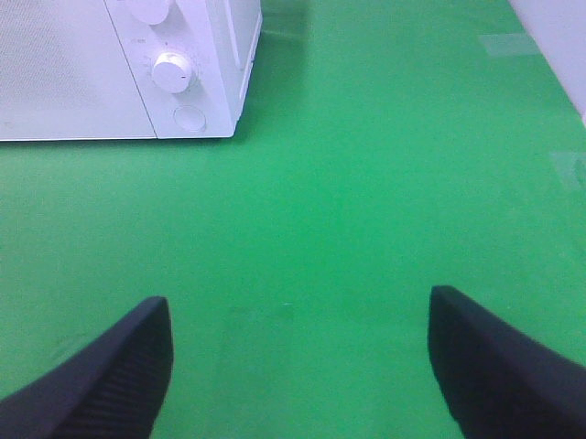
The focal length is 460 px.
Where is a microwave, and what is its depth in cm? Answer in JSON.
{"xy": [94, 69], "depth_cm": 47.1}
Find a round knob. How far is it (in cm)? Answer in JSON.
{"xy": [171, 69], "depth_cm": 44.7}
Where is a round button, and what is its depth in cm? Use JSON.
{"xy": [188, 116], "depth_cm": 50.7}
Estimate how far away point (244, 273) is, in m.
0.422
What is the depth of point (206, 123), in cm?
51.4
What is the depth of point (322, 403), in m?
0.342
